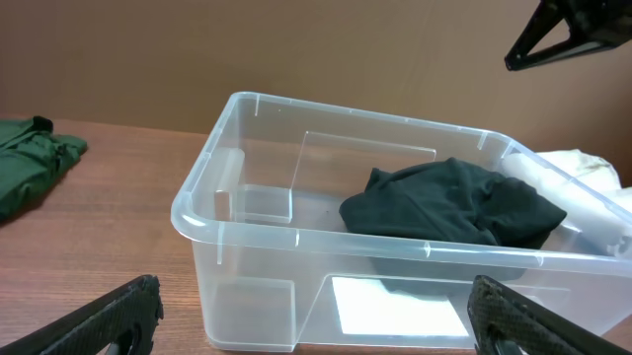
In image coordinates, the gripper lies on the following side of the black garment at [446, 201]: left.
The gripper backs away from the green cloth at [40, 154] by moving to the right.
The container at [306, 282] is placed, relative to the green cloth at [40, 154], to the right in this shot.
To place the white cloth at [595, 217] at the black garment at [446, 201], the robot would have to move it horizontally to the left in the image.
Judged by distance to the camera, the container at [306, 282] versus the green cloth at [40, 154] is closer.
Toward the green cloth at [40, 154], the white cloth at [595, 217] must move in the image in this vertical direction: up.
In image terms, the vertical direction the container at [306, 282] must move to reach the white cloth at [595, 217] is up.
